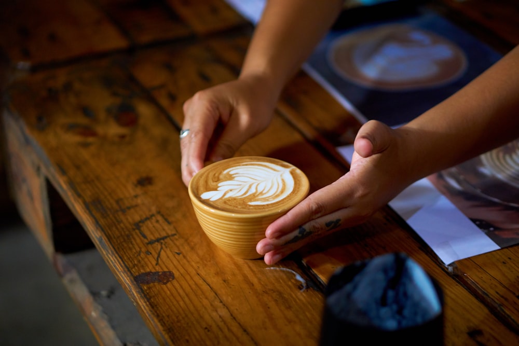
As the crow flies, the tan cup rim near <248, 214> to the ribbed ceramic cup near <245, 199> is 3.3 cm.
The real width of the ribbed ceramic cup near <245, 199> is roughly 10.0 cm.
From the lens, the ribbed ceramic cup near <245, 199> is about 71.0 cm away.
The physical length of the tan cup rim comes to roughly 10.1 cm.
